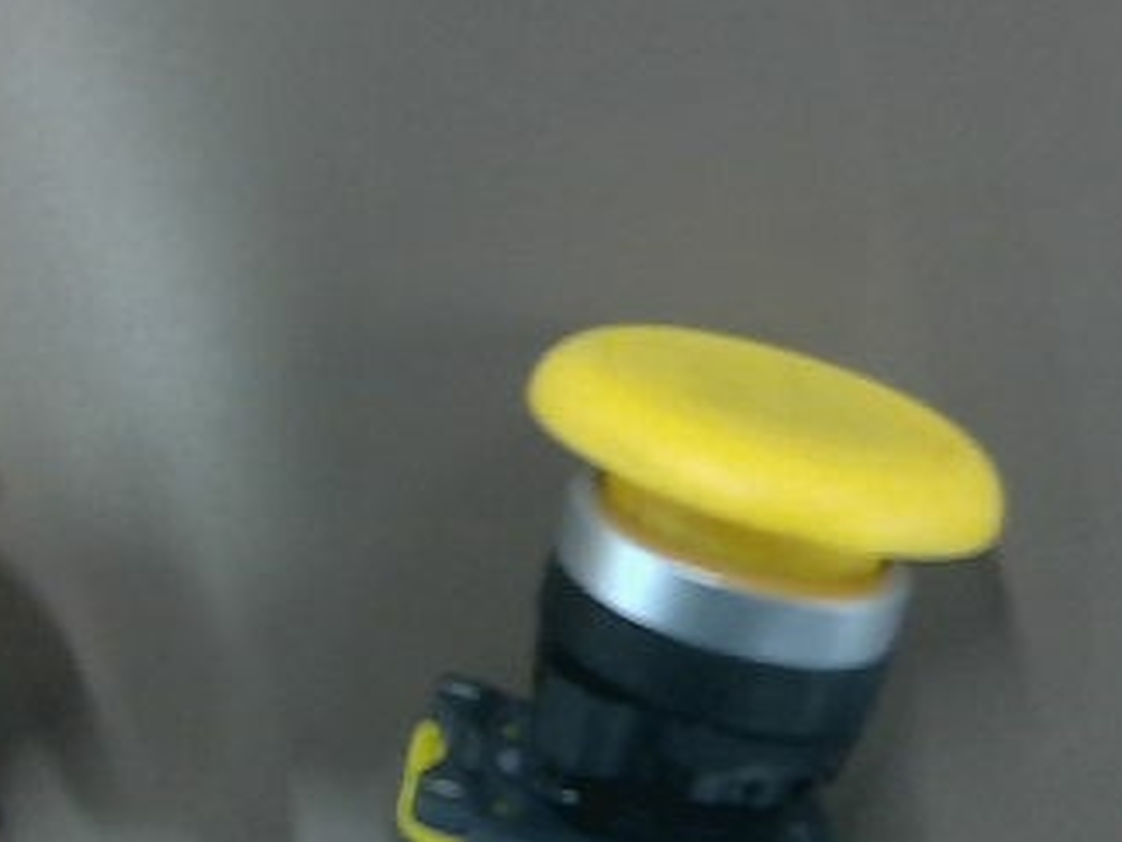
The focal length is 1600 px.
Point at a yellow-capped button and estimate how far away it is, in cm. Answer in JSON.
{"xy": [764, 464], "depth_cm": 11.8}
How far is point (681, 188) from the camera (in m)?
0.148
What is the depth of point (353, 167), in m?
0.147
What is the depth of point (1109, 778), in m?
0.159
